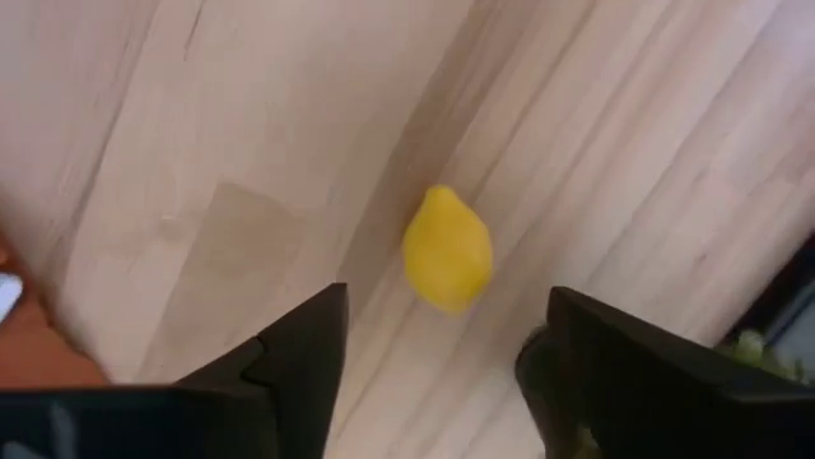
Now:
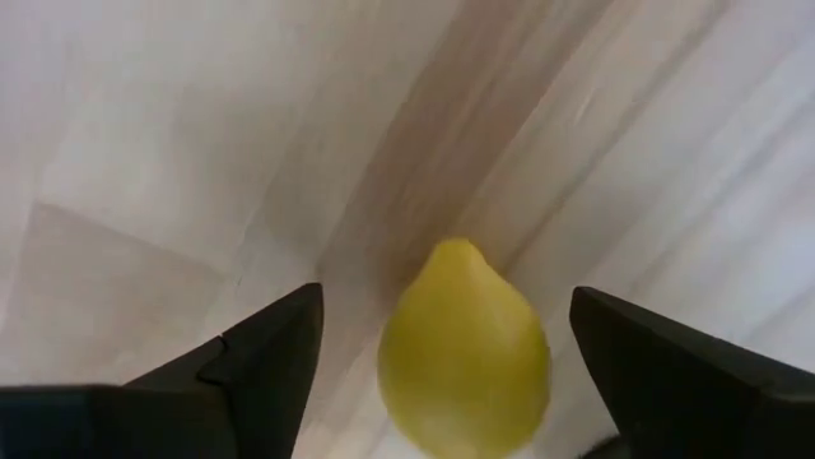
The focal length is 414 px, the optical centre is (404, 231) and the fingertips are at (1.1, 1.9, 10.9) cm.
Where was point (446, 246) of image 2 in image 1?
[434, 191]
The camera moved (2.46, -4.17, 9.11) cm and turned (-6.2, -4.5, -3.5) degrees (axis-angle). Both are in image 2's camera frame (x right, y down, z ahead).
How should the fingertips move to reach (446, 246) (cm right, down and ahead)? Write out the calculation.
Match in image 1: (434, 191)
Lens distortion: small
Without the rotation = (434, 191) rotated by (6.2, 4.5, 3.5) degrees = (472, 148)
Shift in y = 148 − 246 = -98 px
Pixels from centre = 148 − 231 = -83 px
Depth = (focal length × move down − pixels from centre × move ahead) / shift = (414 × (-4.17) − (-83) × 9.11) / (-98) = (-1726.38 − (-756.13)) / (-98) = -970.25 / (-98) = 9.9 cm
Right of the camera = (x − centre x) × depth / focal length = (446 − 404) × 9.9 / 414 = 1.0 cm
Down from the camera = (y − centre y) × depth / focal length = (246 − 231) × 9.9 / 414 = 0.4 cm
From the fingertips = (right, down, depth) − fingertips = (1.0, 0.4, 9.9) − (1.1, 1.9, 10.9) = (-0.1, -1.5, -1.0) cm
Between the fingers? maybe
